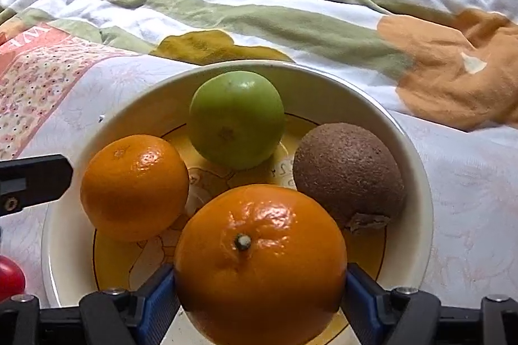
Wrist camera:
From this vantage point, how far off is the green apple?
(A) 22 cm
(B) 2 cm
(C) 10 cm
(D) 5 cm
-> (A)
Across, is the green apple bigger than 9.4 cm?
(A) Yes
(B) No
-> (B)
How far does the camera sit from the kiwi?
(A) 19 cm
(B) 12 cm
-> (A)
